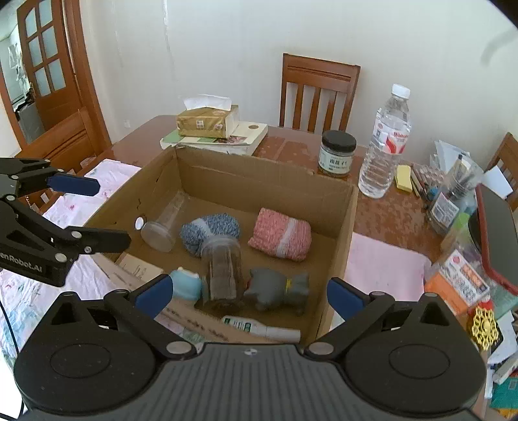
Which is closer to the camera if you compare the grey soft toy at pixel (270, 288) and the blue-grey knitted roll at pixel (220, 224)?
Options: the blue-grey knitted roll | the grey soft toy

the grey soft toy

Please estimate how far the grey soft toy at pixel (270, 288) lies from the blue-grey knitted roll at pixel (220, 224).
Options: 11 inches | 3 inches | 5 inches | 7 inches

5 inches

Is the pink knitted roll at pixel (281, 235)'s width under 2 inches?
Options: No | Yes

No

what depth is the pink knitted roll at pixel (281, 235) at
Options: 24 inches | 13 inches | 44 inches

13 inches

